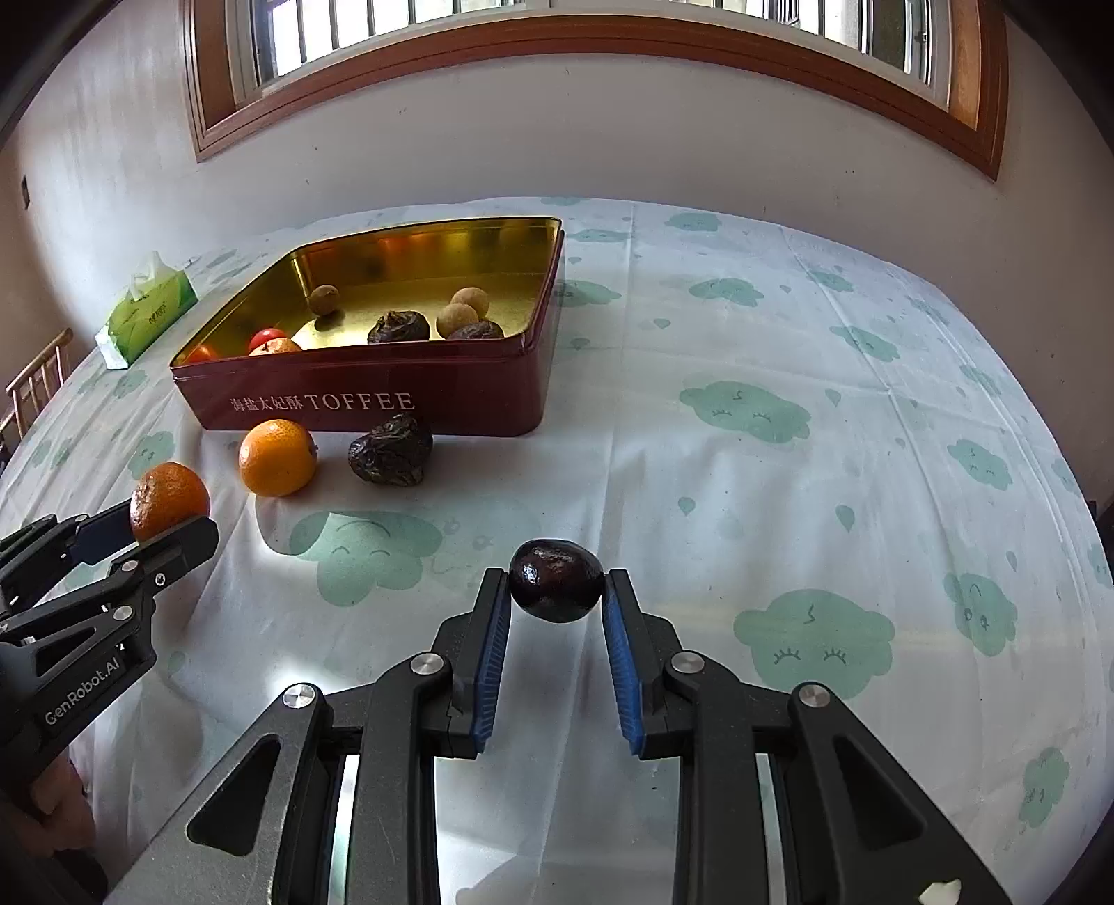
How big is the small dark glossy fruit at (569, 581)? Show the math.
Real size ≈ 2.6 cm
Edges: (508, 581), (604, 581)
Size in the image = 604 - 508 = 96 px
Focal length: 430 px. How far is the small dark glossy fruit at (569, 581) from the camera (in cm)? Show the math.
Distance = focal length · real size / size in the image = 430 · 2.6 / 96 = 11.6 cm
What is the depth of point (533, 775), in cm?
10.7
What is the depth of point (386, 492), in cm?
17.8
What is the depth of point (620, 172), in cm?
51.4
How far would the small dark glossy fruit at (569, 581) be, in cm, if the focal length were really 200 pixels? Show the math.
Distance = focal length · real size / size in the image = 200 · 2.6 / 96 = 5.4 cm
